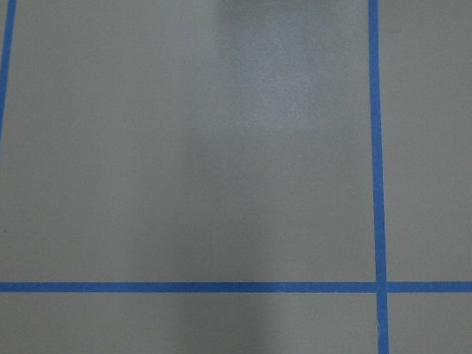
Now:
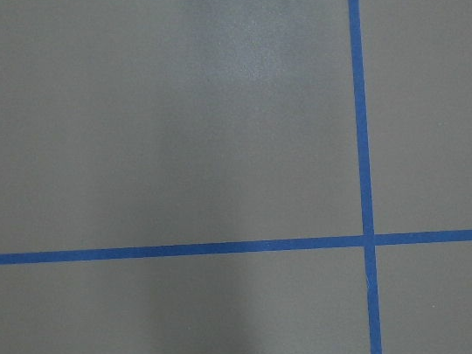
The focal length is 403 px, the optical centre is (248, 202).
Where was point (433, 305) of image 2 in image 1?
out of view
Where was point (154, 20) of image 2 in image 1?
[188, 73]
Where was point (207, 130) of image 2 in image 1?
[232, 175]
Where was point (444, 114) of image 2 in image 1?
[457, 170]
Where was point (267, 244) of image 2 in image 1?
[284, 285]
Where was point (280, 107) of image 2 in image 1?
[300, 157]
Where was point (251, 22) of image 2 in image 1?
[277, 77]
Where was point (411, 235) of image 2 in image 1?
[422, 284]
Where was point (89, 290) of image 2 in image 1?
[114, 320]
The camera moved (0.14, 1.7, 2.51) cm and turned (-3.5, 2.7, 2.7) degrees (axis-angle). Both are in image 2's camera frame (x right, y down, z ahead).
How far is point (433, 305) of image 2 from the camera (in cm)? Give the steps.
Same point in image 1: out of view, so can't triangulate
Depth ≈ 36.5 cm
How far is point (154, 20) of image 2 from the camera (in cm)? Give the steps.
Same point in image 1: (188, 73)
Lens distortion: small
With the camera's turn undone = (188, 73) rotated by (3.5, -2.7, -2.7) degrees = (160, 48)
Disparity in y = 48 - 20 = 28 px
Pixels from centre = 48 - 202 = -154 px
Depth = (focal length · move down - pixels from centre · move ahead) / disparity = (403 · 1.7 - (-154) · 2.51) / 28 = (685.1 - (-386.54)) / 28 = 1071.64 / 28 = 38.3 cm
